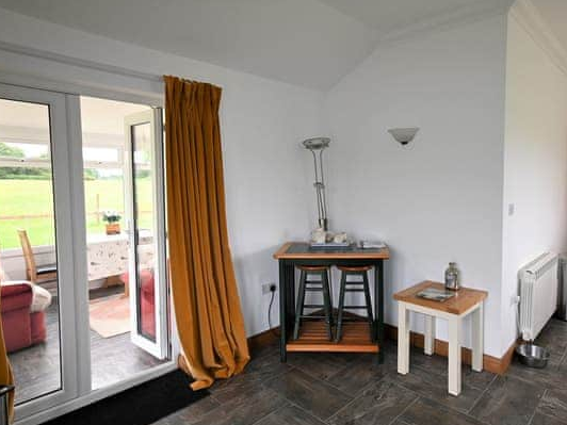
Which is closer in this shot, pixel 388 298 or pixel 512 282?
pixel 512 282

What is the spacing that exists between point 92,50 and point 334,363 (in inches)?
108

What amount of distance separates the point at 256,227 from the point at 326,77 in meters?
1.58

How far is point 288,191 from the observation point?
362 cm

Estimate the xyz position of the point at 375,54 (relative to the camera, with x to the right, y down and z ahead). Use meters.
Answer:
(0.83, -1.41, 3.45)

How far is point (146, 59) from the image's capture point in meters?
2.61

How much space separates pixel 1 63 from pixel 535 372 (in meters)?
3.98

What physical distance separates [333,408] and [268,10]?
8.77 feet

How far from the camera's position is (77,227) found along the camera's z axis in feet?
7.98

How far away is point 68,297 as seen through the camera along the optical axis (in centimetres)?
243

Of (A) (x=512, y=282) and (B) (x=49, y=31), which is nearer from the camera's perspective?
(B) (x=49, y=31)

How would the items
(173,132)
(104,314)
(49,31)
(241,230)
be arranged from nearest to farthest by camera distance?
(49,31), (173,132), (241,230), (104,314)

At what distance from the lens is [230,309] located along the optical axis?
2.93m

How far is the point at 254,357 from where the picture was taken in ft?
10.3

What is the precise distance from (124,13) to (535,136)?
10.9 feet

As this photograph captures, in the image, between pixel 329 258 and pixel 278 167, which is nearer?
pixel 329 258

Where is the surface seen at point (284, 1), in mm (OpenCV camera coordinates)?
(7, -1409, 2607)

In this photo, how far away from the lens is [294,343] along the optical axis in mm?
3060

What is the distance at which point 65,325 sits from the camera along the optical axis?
7.95 feet

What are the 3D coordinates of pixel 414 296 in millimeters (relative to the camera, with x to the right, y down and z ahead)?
(961, 620, 2743)

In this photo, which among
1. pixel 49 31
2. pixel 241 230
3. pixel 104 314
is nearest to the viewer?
pixel 49 31

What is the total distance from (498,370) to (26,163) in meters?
3.48

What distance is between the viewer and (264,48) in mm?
2984
